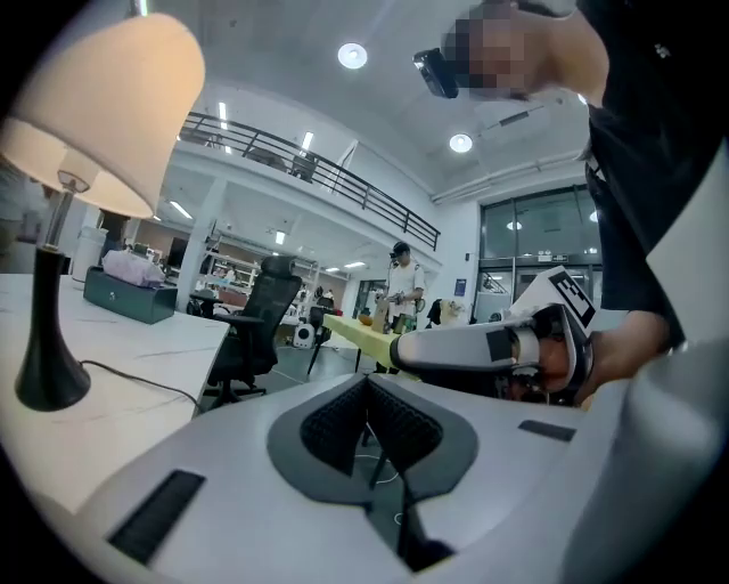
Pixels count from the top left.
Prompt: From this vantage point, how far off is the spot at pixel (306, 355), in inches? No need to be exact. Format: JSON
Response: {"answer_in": 97}

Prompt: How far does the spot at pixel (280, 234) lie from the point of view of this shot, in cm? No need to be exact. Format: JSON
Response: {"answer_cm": 412}

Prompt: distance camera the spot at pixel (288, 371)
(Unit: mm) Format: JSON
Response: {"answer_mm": 1764}

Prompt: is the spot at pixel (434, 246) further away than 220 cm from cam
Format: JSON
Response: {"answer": true}

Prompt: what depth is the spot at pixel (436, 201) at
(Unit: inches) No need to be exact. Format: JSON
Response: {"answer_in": 191}

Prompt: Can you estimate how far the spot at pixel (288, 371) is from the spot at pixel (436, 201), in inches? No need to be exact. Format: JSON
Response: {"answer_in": 228}

